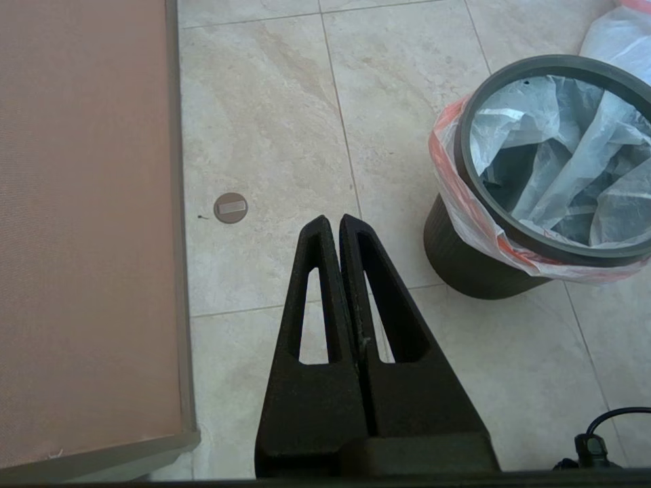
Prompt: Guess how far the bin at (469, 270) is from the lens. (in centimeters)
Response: Approx. 63.9 cm

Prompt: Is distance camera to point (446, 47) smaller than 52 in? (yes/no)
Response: Yes

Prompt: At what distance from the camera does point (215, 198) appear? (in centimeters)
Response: Approx. 76.6 cm

